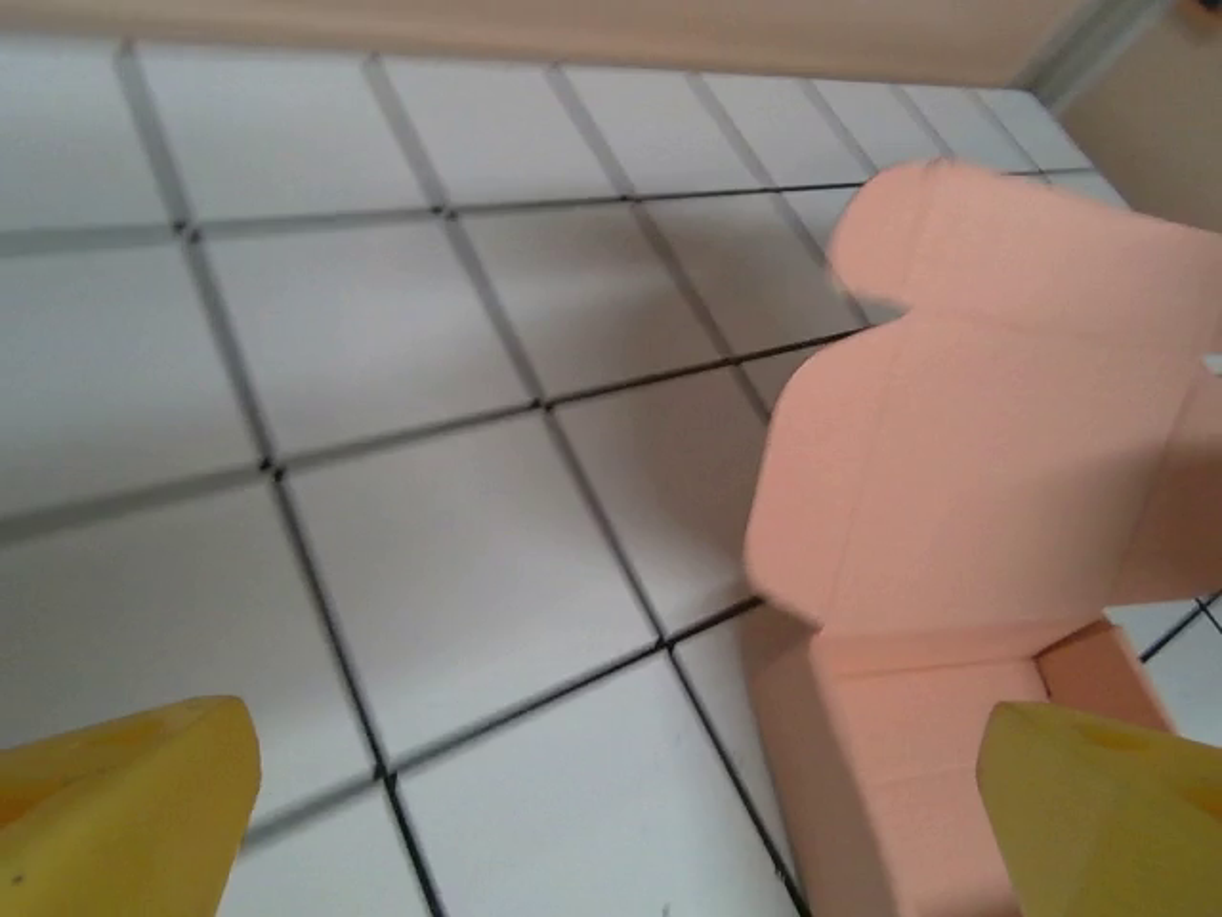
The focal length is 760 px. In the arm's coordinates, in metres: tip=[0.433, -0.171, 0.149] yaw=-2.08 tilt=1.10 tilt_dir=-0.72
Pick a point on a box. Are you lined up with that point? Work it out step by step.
Box: pixel (993, 440)
Where the gripper would land if lowered vertically: (418, 861)
Gap right in the image ≈ 0.149 m
Gap up in the image ≈ 0.116 m
Image right, in the arm's axes = (cos(yaw), sin(yaw)) = (cos(-2.08), sin(-2.08)) = (-0.487, -0.873)
Image up, in the arm's axes = (-sin(yaw), cos(yaw)) = (0.873, -0.487)
Move = gap right · image right + gap up · image up = 0.149 · (-0.487, -0.873) + 0.116 · (0.873, -0.487) = (0.029, -0.187) m
New position = tip + move = (0.433, -0.171) + (0.029, -0.187) = (0.462, -0.358) m
Distance to move = √(0.029² + (-0.187)²) = 0.189 m
Lined up (within 0.02 m)? 0.189 ≥ 0.02, so no
